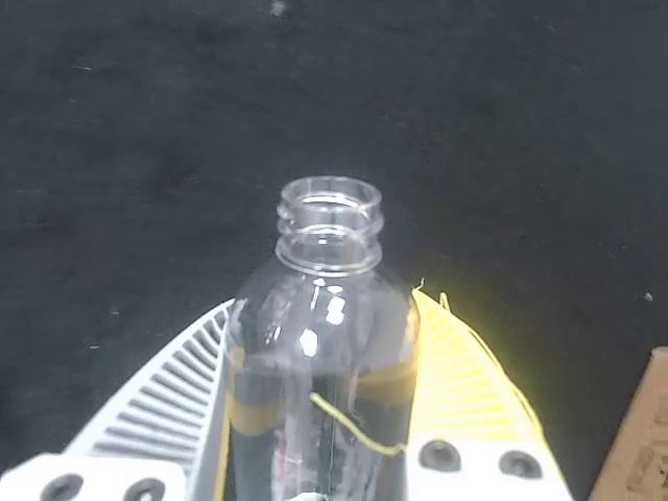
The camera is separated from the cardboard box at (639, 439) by 0.185 m.
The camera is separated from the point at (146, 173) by 0.186 m.
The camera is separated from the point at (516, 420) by 0.089 m.
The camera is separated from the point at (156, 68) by 0.198 m.
